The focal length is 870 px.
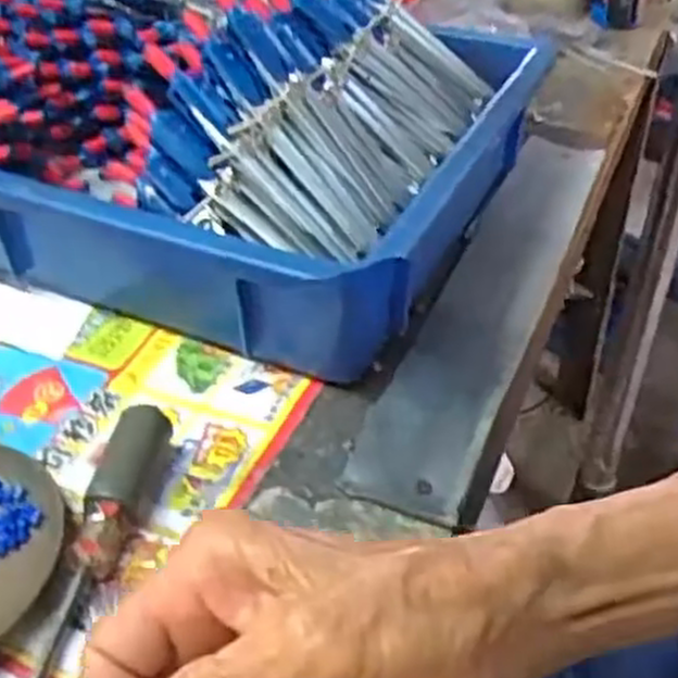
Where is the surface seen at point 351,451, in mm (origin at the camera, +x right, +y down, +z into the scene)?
(5, 49, 384)

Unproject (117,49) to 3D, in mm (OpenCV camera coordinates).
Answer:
(-139, -182, 534)

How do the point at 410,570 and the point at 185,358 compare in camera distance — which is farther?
the point at 185,358

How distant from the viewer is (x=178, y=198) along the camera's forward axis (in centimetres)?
42.0

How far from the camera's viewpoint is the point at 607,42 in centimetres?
74.1

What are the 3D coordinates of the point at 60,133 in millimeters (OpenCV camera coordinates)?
(-187, -138, 572)

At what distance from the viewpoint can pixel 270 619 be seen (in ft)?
0.68

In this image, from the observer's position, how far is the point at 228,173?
0.40 m

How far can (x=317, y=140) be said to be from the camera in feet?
1.40

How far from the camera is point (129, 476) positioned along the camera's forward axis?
348 mm

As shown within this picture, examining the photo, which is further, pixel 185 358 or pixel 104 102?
pixel 104 102

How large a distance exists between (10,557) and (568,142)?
1.497 ft

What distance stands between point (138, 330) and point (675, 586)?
293mm

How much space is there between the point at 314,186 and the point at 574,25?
435 mm

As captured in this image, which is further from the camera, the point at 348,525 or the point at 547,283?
the point at 547,283

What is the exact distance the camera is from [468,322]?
0.45 metres

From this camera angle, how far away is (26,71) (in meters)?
0.54

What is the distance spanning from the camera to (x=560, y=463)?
1343mm

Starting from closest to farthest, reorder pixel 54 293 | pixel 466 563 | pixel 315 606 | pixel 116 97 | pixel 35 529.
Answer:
pixel 315 606, pixel 466 563, pixel 35 529, pixel 54 293, pixel 116 97

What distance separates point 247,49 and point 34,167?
199mm

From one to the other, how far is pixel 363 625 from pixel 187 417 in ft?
0.72

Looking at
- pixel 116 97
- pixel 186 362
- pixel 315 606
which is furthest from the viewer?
pixel 116 97

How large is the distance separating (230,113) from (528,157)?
0.835 ft
